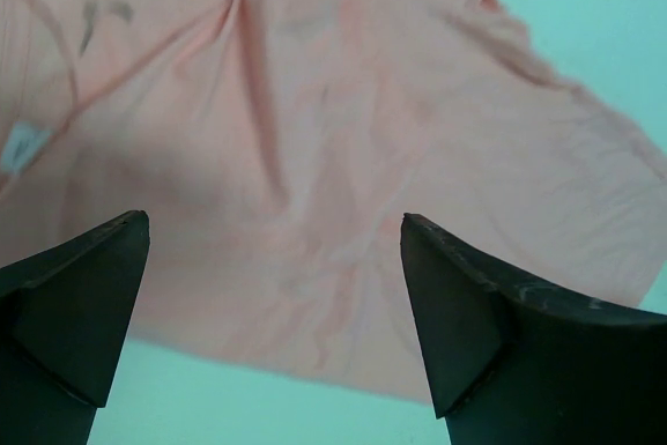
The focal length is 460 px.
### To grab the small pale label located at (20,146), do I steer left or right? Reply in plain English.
Should be left.

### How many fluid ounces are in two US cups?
Two US cups contain 16 US fluid ounces.

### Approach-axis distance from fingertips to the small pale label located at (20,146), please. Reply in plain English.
Around 3.0 inches forward.

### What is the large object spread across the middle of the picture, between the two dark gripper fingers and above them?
It is a wrinkled piece of pink fabric, possibly a garment.

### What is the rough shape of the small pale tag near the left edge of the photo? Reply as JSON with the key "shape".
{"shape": "rectangular"}

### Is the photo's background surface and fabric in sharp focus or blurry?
Blurry, with soft detail.

